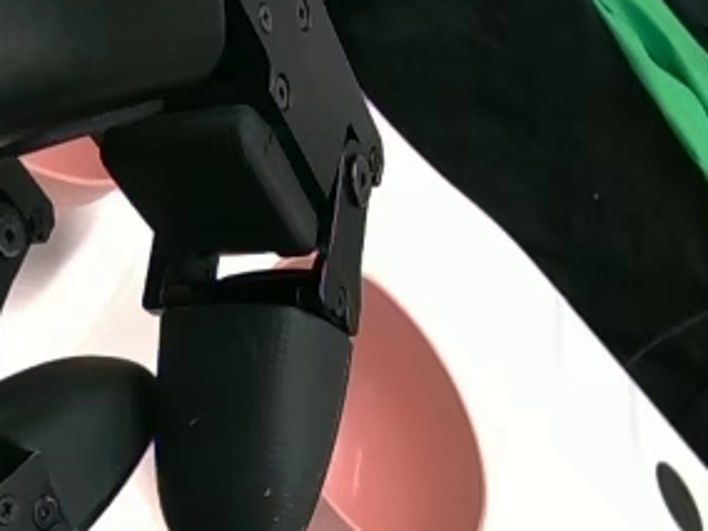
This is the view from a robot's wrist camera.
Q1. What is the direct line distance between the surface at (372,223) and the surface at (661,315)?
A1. roughly 52.0cm

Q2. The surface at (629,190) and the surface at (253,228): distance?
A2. About 81.6cm.

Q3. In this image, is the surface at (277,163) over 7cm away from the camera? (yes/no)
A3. yes

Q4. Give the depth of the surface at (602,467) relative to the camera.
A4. Close to 61.1cm.

